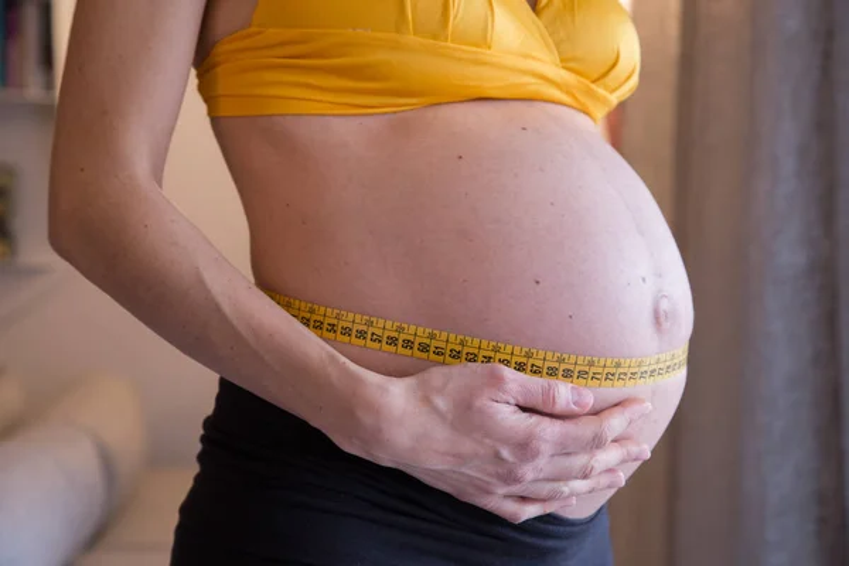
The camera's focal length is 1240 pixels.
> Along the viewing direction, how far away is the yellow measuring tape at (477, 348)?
Its depth is about 80.3 centimetres.
